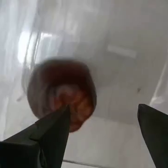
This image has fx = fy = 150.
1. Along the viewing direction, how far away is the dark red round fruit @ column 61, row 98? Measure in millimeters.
133
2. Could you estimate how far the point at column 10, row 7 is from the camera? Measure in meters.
0.170
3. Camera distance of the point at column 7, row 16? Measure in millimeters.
172
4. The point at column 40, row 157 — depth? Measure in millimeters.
61
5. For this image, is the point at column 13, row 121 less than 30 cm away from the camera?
yes
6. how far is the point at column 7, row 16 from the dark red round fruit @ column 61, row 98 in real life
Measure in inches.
4.6
